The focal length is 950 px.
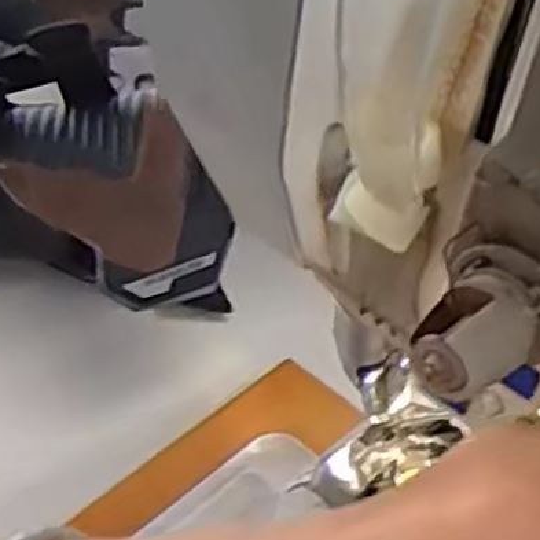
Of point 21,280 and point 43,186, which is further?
point 21,280

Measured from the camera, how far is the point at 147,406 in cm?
62.3

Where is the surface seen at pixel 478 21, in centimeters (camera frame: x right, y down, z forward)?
(4.3, -5.1, 20.3)

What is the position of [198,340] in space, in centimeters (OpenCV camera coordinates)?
(-5.1, 5.0, 67.2)

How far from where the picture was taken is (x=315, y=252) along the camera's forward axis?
0.292 metres

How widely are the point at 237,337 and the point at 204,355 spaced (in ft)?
0.121

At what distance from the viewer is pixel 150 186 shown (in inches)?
22.58

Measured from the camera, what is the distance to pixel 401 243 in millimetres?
239

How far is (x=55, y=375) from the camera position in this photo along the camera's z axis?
615 mm

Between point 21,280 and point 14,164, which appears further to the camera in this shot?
point 21,280

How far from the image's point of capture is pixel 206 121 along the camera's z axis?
285 millimetres

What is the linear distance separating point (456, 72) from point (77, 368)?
455 mm

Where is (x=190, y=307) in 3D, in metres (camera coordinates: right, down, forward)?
(-0.059, 0.027, 0.699)

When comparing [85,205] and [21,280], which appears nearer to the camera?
[85,205]

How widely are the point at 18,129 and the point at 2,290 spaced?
133 millimetres

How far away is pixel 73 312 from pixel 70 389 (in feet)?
0.251

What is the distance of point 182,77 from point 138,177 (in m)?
0.296

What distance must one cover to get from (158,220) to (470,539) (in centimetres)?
42.4

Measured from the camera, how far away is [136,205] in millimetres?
581

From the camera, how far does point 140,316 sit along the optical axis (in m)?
0.684

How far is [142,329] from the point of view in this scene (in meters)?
0.667
